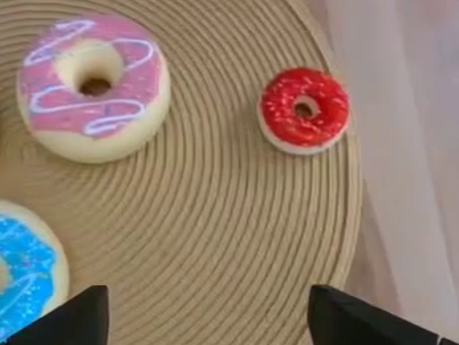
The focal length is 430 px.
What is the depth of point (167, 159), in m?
0.238
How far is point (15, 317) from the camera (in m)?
0.189
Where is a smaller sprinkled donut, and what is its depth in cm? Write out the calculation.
Location: (303, 106)
Edges: (258, 111), (348, 111)
Size in pixels = 348 − 258 = 90 px
Physical size ≈ 4.7 cm
Depth = focal length × physical size ÷ size in pixels = 430 × 4.7 ÷ 90 = 22.5 cm
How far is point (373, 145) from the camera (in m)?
0.245
